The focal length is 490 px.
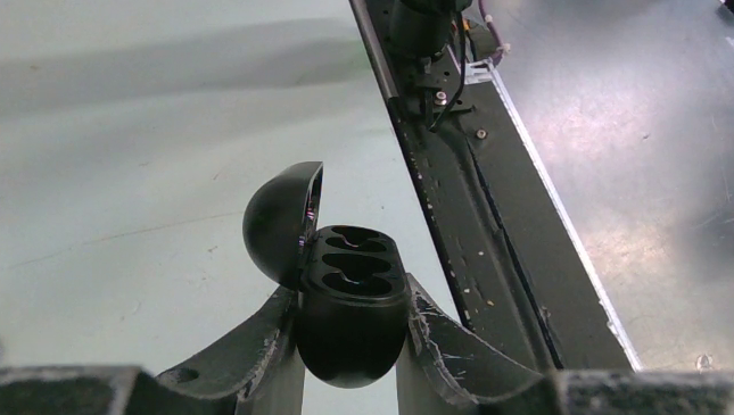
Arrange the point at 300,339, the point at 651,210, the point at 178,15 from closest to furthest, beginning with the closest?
the point at 300,339
the point at 651,210
the point at 178,15

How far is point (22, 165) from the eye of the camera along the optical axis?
41.3 cm

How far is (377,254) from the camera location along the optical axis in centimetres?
12.2

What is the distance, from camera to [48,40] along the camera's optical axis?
1.611 feet

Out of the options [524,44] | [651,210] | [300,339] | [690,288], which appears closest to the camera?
[300,339]

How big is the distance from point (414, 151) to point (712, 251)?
0.961 feet

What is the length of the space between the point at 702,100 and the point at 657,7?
0.529 ft

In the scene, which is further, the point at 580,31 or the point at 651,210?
the point at 580,31

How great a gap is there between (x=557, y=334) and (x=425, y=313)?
1.084 ft

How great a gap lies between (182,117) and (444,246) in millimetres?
271

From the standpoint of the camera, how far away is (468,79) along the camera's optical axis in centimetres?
53.3

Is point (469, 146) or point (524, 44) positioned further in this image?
point (524, 44)

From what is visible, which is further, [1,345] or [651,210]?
[651,210]

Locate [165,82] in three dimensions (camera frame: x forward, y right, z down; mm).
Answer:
(482, -198, -123)

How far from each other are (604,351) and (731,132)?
32.7 cm

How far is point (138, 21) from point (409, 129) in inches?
12.22

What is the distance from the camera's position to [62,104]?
45.2 cm

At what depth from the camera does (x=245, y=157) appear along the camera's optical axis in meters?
0.45

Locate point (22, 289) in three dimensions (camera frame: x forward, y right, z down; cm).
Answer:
(36.0, -26.0, 6.2)

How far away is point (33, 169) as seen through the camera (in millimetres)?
413

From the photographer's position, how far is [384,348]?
0.09 metres

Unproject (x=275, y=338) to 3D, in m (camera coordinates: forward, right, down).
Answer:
(0.090, -0.017, 0.024)

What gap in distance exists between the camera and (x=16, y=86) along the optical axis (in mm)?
456
